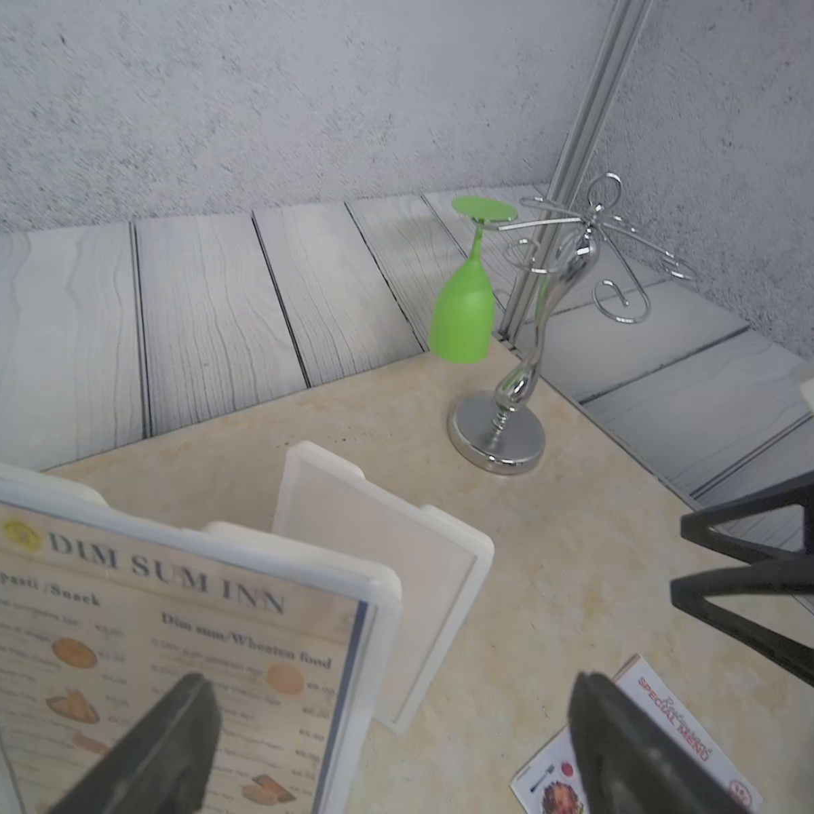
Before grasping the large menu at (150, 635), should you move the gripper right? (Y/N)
N

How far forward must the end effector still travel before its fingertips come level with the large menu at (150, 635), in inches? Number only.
3.3

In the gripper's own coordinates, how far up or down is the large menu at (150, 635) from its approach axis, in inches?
down 3.3

